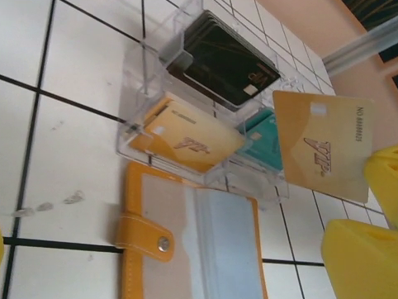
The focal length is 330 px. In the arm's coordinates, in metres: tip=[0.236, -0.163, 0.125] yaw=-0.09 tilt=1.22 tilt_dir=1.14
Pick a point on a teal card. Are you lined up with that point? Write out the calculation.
Teal card: at (263, 151)
Where the gripper would land if lowered straight down: (6, 282)
Offset right in the image ≈ 0.199 m
Offset up in the image ≈ 0.132 m
Image right, in the arm's axes = (cos(yaw), sin(yaw)) = (cos(-0.09), sin(-0.09)) = (0.996, -0.090)
Image up, in the arm's axes = (-sin(yaw), cos(yaw)) = (0.090, 0.996)
Move = offset right * image right + offset up * image up = 0.199 * (0.996, -0.090) + 0.132 * (0.090, 0.996) = (0.210, 0.114) m
Goal = tip + move = (0.236, -0.163) + (0.210, 0.114) = (0.446, -0.049) m
Length of the move = sqrt(0.210^2 + 0.114^2) = 0.239 m
Lined up (within 0.02 m)? 0.239 >= 0.02, so no
